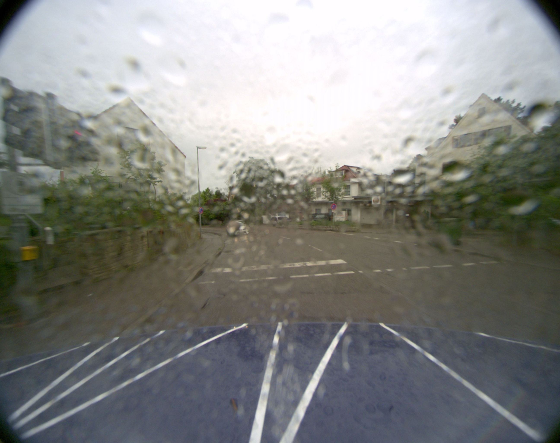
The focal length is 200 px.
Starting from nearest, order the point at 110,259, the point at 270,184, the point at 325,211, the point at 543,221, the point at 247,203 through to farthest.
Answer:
the point at 110,259 → the point at 543,221 → the point at 325,211 → the point at 247,203 → the point at 270,184

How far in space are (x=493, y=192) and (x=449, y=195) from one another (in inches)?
150

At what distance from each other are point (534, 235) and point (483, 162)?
566 inches

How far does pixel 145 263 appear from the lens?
6653 mm

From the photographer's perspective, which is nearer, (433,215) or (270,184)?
(433,215)

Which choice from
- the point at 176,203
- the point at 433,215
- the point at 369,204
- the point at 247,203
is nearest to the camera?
the point at 176,203

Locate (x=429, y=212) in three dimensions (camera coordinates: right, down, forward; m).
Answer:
(16.76, -1.31, 22.22)

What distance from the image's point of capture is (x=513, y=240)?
23.1 ft

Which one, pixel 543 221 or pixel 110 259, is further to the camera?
pixel 543 221

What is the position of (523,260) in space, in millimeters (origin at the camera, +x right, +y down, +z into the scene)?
(7597, 1140, 6172)

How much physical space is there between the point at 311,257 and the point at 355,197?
75.7 feet

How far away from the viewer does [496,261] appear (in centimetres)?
617

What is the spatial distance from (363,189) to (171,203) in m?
26.2

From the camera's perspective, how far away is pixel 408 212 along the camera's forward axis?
2370 cm

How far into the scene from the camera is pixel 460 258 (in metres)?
6.82

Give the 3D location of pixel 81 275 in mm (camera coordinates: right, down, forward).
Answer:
(-4709, 1215, 4634)

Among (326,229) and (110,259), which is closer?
(110,259)

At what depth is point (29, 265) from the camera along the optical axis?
293cm

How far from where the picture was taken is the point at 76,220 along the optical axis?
6.54 metres

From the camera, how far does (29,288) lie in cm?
312

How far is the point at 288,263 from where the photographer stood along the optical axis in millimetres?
8074

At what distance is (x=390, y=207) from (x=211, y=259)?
929 inches

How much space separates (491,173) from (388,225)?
11028 millimetres
